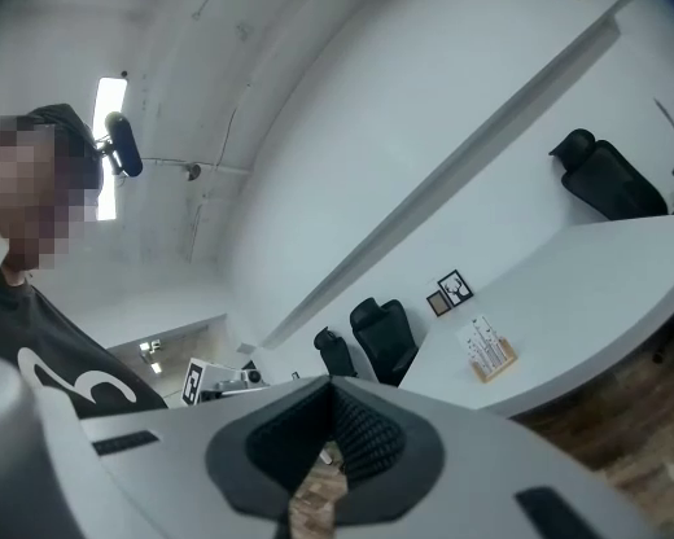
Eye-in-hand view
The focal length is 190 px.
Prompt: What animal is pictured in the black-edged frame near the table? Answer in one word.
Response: Deer

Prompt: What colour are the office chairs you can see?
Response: The office chairs are black.

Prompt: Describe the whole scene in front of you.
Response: You are looking at a tilted, wide-angle view of a bright room with white walls, pale tabletops and several high-backed chairs. A person in a dark top stands on the left with a device mounted on their head, and two small frames and a card in a stand are on or near a table. Your dark gripper fingers are at the bottom of the view.

Prompt: Measure how far the spot at (174, 255) and the spot at (490, 349) are from each other. Report lengths in cm. Digits only.
Response: 349

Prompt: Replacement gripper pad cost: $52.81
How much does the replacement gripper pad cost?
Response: The replacement gripper pad costs $52.81.

Prompt: From this vantage point, how far off is the spot at (490, 349), in cm? Digits only.
Response: 35

